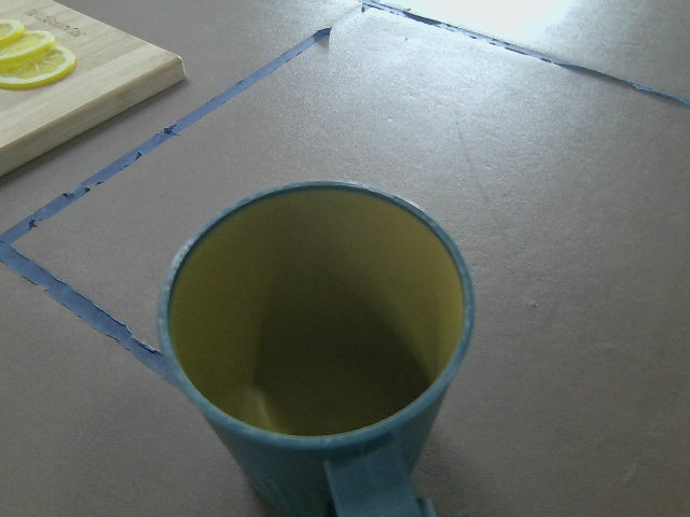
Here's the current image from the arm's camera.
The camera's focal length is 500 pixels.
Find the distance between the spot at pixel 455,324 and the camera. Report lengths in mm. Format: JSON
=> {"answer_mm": 142}
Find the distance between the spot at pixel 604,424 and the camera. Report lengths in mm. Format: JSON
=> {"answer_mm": 213}
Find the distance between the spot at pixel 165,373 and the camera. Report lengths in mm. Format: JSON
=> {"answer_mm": 220}
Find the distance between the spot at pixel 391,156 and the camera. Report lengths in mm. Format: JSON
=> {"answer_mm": 329}
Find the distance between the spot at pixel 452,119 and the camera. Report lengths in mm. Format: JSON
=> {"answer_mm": 362}
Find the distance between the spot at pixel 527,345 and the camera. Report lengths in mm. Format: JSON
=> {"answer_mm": 238}
